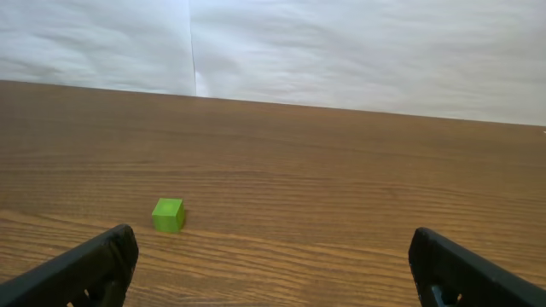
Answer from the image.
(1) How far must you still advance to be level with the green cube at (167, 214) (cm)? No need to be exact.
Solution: 16 centimeters
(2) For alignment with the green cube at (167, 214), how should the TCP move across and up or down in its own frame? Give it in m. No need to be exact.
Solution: 0.12 meters to the left and 0.13 meters down
